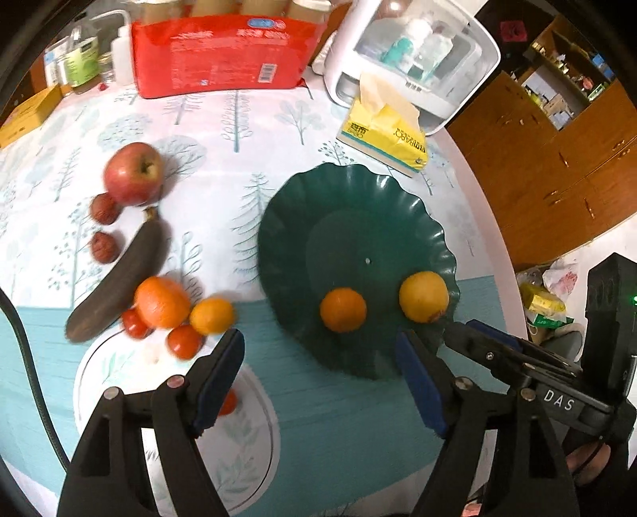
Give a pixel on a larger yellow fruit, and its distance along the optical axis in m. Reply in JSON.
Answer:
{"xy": [424, 296], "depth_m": 0.221}

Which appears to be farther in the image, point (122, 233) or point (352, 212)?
point (352, 212)

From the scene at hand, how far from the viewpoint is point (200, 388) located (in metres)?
0.07

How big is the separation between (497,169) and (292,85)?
1.74 metres

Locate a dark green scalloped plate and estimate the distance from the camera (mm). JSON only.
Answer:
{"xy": [350, 198], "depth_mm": 278}

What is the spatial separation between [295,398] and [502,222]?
184.9 centimetres

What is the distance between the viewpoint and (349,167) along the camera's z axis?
0.27 metres

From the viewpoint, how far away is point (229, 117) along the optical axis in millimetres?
278

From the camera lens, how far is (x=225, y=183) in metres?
0.24

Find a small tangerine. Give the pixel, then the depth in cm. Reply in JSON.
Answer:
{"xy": [211, 315], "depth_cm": 17.0}

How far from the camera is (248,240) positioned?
0.23m

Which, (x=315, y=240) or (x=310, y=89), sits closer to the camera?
(x=315, y=240)

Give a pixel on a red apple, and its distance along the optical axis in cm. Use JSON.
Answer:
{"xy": [135, 173], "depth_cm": 16.0}

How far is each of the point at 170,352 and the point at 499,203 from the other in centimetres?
196.0

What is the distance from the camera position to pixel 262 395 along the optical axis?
18.6cm

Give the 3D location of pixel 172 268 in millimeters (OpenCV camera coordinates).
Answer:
(-131, -2, 196)

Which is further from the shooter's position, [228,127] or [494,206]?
[494,206]

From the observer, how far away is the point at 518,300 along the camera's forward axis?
14.40 inches

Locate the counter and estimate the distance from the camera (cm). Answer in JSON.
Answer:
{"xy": [327, 402], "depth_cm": 20.1}

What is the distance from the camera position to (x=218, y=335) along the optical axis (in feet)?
0.63

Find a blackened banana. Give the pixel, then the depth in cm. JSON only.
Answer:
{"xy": [119, 278], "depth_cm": 15.0}

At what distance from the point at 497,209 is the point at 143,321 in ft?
6.46

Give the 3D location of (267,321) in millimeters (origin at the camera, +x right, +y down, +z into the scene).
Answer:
(-43, 46, 210)
